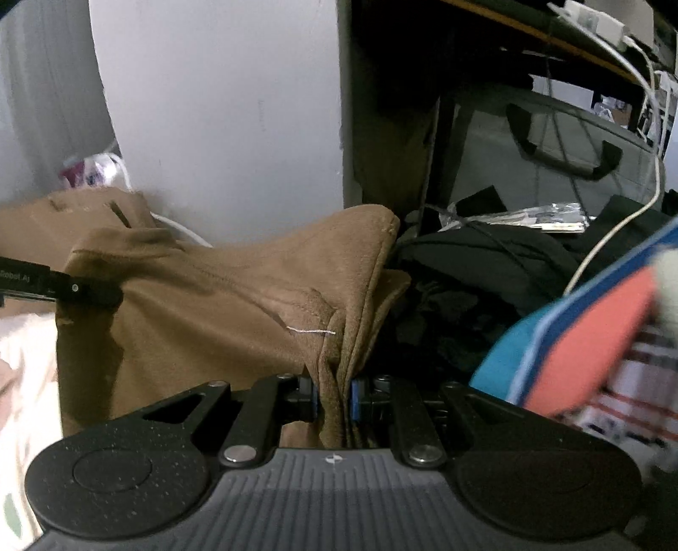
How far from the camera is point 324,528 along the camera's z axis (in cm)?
4.0

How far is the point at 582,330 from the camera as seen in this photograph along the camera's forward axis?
9.1 centimetres

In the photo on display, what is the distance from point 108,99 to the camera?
206 millimetres

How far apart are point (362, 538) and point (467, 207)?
46.6 cm

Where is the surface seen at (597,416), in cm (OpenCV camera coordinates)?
(9.0, 4.4, 7.7)

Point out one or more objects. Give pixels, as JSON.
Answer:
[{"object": "brown garment", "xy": [220, 305]}]

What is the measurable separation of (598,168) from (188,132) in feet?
1.713

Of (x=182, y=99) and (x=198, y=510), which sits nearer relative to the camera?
(x=198, y=510)

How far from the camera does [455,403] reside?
77 mm

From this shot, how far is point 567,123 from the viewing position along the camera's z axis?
1.055ft

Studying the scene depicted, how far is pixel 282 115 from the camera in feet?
0.772

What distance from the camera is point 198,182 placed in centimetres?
27.7

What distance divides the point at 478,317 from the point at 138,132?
1.159 ft

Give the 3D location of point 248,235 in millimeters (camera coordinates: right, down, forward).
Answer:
(-97, -58, 319)

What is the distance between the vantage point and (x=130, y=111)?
21.9 centimetres

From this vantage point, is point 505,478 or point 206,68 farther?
point 206,68

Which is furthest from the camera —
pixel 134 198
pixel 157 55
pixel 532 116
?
pixel 532 116

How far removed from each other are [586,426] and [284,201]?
291 millimetres
